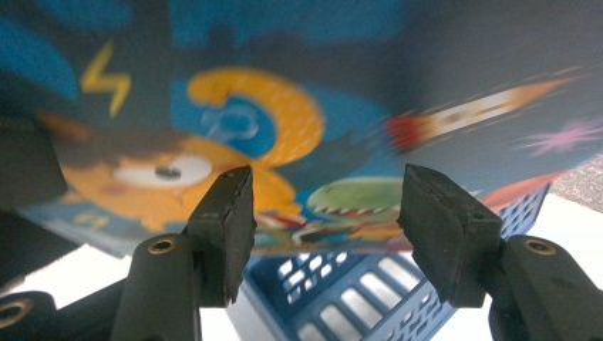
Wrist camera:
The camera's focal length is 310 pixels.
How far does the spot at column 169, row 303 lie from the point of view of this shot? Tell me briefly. The distance between the lens and the spot at column 169, row 303 is 5.0 cm.
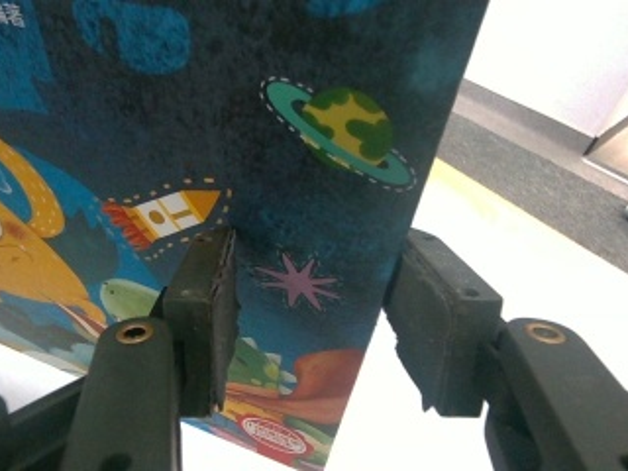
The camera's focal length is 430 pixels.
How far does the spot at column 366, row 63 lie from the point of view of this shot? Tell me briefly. The distance between the lens and the spot at column 366, row 63 is 6.7 cm.
